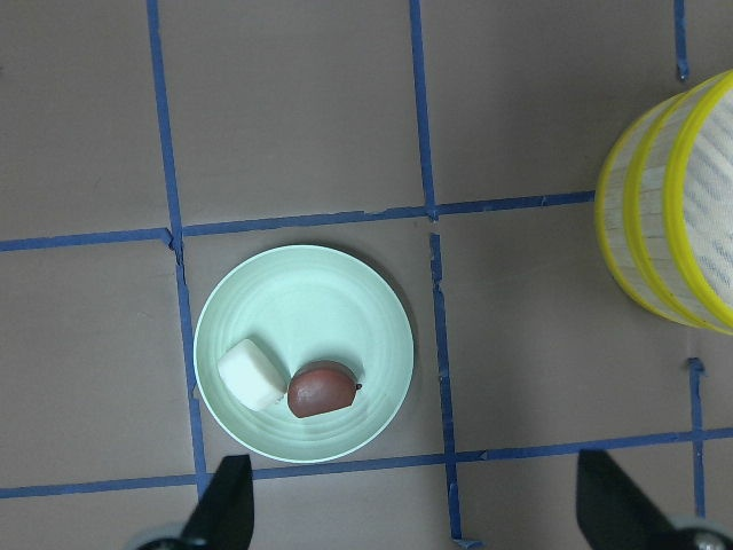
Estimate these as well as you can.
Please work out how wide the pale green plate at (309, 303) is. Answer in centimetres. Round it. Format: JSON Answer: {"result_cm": 20}
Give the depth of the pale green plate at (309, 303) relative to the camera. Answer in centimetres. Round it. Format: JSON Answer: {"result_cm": 50}
